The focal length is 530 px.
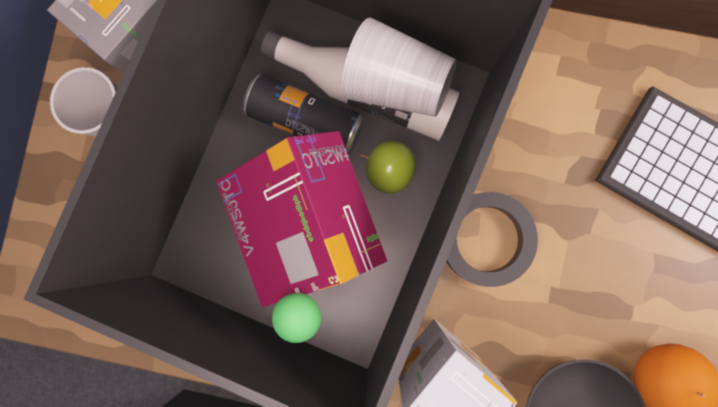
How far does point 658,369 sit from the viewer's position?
55.8 centimetres

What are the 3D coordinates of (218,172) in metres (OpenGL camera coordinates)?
(-0.173, 0.038, -0.644)

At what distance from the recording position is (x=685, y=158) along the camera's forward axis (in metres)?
0.612

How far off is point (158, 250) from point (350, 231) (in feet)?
0.932

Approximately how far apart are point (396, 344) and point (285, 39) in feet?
1.214

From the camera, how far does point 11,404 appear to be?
1550 mm

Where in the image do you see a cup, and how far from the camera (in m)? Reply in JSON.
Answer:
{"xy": [396, 70], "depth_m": 0.500}

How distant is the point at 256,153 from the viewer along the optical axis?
0.644 meters

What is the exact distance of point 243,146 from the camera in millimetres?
645

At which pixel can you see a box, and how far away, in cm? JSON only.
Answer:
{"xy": [448, 374], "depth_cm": 44.8}

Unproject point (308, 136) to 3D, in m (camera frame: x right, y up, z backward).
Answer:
(-0.045, 0.060, -0.469)

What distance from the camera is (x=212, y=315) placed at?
573 mm

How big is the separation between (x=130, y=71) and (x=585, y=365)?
1.825 feet

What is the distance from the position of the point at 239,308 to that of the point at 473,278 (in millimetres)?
280

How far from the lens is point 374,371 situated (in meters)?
0.530

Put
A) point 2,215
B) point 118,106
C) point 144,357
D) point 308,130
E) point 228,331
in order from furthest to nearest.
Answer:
point 2,215 → point 144,357 → point 308,130 → point 228,331 → point 118,106

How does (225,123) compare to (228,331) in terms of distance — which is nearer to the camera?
(228,331)

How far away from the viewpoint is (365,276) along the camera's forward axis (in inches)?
24.81

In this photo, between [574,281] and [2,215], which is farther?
[2,215]
